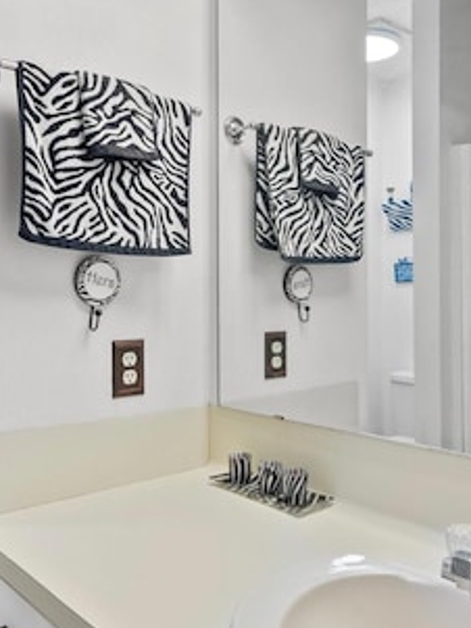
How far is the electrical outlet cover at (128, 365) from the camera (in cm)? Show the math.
Opposite edges: (127, 339), (127, 397)
Actual span ≈ 12.6 cm
Span in the image = 397 - 339 = 58 px
Focal length ≈ 630 px
Distance from the camera = focal length · actual span / span in the image = 630 · 12.6 / 58 = 136.9 cm
